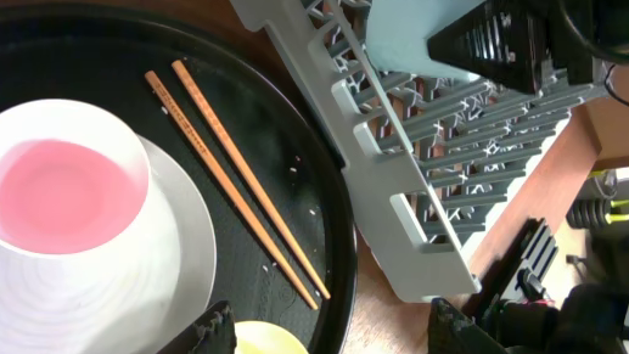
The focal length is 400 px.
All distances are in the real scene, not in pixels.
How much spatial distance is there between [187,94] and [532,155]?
16.42 inches

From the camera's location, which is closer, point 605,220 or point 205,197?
point 205,197

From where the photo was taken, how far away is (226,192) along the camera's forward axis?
1.089 ft

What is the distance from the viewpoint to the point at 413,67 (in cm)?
30.0

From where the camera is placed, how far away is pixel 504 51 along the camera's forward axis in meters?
0.235

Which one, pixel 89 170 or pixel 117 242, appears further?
pixel 117 242

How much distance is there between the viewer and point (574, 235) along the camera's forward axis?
262.5 cm

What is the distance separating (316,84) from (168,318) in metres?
0.219

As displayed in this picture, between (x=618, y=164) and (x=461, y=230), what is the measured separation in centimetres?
57.3

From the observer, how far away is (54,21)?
27.8 centimetres

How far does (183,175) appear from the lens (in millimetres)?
297

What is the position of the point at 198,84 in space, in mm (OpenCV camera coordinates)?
(-96, -77, 335)

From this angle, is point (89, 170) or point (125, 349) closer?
point (89, 170)

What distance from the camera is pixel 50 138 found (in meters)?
0.211

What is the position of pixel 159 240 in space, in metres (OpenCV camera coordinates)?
(-0.114, 0.047, 0.297)

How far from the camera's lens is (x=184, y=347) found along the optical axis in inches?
2.79

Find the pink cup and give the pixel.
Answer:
(60,186)
